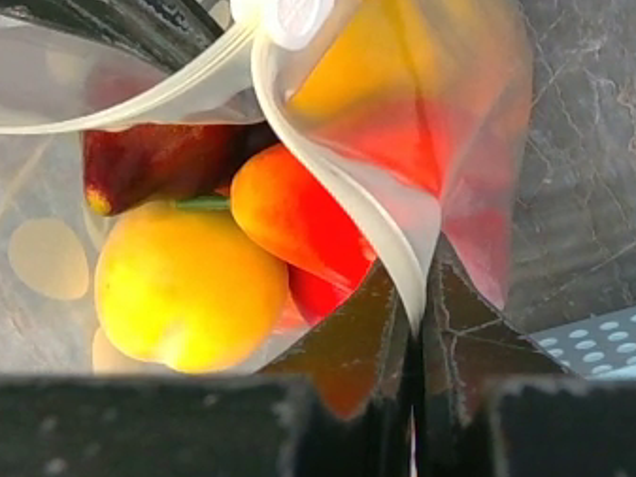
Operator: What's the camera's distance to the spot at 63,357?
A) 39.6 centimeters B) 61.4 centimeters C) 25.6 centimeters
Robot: A
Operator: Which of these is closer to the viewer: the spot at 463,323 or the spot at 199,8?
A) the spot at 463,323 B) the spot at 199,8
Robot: A
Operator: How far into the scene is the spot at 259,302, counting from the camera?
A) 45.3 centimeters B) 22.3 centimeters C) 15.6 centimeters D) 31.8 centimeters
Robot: B
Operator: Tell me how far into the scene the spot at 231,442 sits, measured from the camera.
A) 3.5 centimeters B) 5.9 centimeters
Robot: A
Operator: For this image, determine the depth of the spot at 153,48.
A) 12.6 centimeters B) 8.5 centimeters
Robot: A
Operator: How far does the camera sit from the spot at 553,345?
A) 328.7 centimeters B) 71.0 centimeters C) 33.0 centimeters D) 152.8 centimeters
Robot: C
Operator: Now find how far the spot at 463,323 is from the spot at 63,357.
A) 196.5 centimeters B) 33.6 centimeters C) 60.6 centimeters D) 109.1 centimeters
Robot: B
